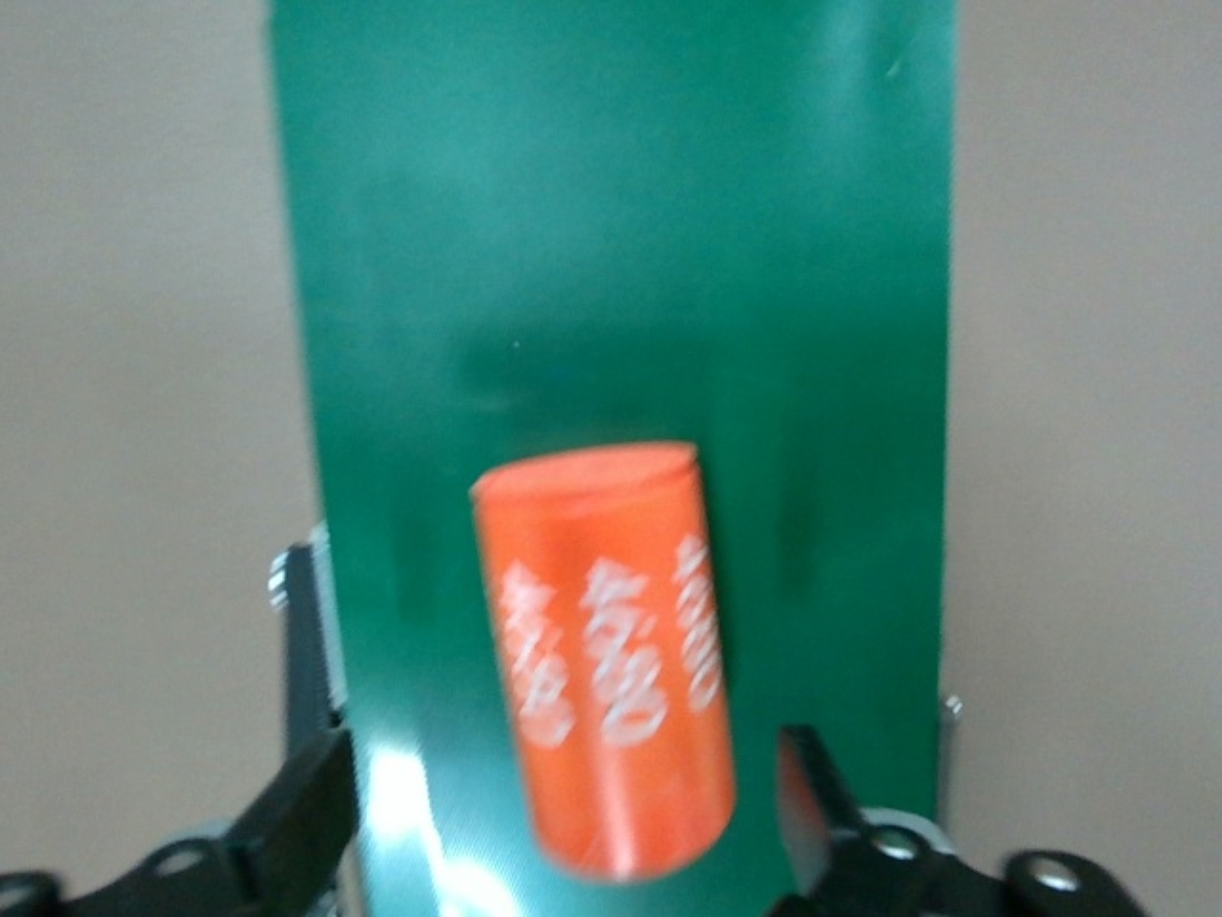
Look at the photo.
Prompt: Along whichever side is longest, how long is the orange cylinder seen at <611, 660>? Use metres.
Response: 0.092 metres

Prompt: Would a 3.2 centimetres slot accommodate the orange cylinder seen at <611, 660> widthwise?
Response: no

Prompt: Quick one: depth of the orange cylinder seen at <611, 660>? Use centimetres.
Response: 14.8 centimetres

